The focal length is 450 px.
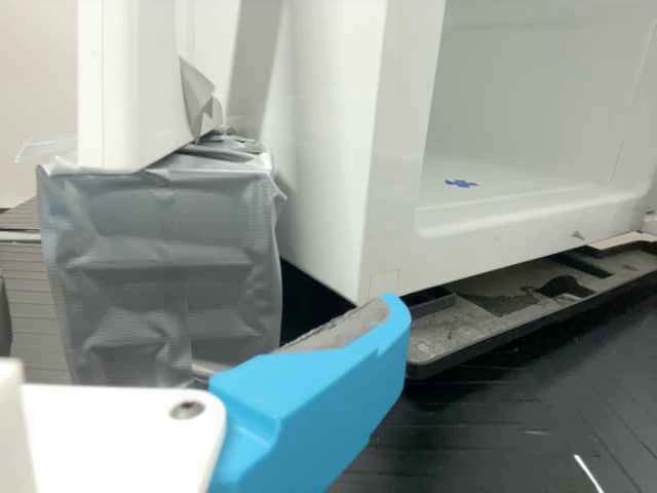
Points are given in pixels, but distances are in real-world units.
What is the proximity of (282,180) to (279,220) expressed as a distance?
0.02m

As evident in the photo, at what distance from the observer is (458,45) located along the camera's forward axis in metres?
0.51

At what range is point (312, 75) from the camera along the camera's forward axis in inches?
8.70

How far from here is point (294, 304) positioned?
0.948 ft

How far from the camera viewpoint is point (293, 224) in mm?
255

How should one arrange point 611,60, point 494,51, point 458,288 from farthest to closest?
point 494,51 > point 611,60 > point 458,288

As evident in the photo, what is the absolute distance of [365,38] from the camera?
0.613ft

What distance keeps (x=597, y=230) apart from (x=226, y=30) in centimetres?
30.4

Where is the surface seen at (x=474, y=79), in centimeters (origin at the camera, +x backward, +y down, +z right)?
(-50.1, -18.6, 15.8)

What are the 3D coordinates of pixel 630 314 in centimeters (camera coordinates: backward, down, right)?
(-33.6, 5.1, 22.1)

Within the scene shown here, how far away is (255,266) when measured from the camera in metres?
0.20

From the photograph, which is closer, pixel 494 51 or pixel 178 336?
pixel 178 336

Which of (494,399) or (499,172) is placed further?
(499,172)

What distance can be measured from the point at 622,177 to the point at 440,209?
0.21 meters

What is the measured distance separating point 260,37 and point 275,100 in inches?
1.50

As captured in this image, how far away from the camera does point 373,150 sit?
7.76 inches

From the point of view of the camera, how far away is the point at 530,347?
28.4cm

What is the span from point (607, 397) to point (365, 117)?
199 millimetres

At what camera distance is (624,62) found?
0.38 meters

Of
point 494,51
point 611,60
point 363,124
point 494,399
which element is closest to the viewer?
point 363,124

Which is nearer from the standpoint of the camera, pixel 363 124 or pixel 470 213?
pixel 363 124

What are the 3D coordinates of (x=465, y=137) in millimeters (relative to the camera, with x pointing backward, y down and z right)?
(-517, -126, 153)

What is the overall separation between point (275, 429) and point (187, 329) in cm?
14.5
